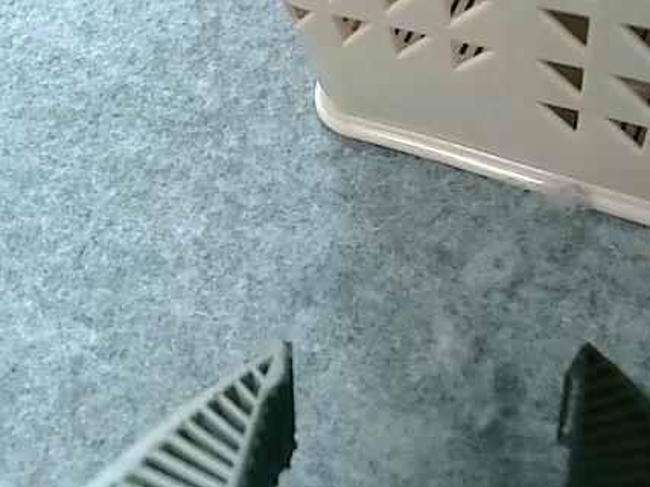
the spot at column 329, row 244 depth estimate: 8.0 in
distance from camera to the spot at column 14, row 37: 11.1 in
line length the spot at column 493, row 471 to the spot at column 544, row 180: 3.1 in
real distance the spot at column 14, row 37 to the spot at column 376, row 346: 7.9 in
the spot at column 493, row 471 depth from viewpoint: 6.4 in
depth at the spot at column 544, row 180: 7.3 in
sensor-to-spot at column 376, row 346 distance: 7.3 in
